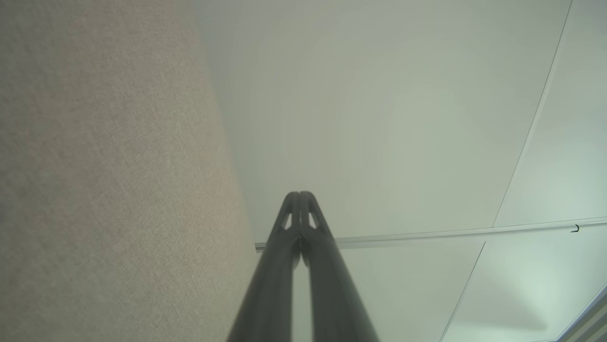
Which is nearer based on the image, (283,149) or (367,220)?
(283,149)

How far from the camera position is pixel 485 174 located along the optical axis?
0.807m

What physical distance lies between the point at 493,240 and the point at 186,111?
120.8cm

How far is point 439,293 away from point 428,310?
14.1 cm

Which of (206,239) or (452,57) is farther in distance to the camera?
(452,57)

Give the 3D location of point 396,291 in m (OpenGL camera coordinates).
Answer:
(0.462, -0.549, -1.147)

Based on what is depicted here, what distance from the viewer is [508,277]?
3.510 feet

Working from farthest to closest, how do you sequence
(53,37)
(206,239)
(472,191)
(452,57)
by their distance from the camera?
(472,191), (452,57), (206,239), (53,37)

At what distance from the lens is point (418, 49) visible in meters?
0.621

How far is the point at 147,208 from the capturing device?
195 mm

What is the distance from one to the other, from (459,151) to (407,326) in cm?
106.8

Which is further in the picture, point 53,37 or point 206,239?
point 206,239

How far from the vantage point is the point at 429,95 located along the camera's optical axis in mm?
681

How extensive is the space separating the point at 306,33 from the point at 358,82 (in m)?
0.200

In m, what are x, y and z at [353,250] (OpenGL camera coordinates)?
(0.215, -0.297, -1.013)

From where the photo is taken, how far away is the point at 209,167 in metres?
0.326

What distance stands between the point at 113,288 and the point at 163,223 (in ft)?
0.224

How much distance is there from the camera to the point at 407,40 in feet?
2.016

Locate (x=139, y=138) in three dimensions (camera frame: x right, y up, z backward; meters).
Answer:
(-0.139, 0.037, -0.191)

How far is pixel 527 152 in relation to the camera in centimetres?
74.1

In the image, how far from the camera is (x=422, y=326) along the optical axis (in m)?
1.294

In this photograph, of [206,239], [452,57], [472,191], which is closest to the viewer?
[206,239]

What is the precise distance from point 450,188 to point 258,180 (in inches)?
27.88
